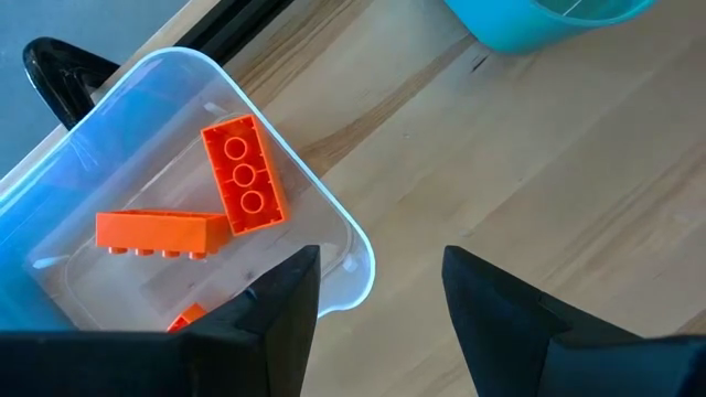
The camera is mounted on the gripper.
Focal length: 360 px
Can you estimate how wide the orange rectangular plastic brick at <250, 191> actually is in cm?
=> It's about 3.5 cm across.
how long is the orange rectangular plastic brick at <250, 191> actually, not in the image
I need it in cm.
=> 6.4 cm or so.
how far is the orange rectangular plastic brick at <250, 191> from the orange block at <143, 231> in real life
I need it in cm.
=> Close to 6.2 cm.
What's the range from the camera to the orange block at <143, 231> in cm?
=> The orange block at <143, 231> sits about 19.7 cm away.
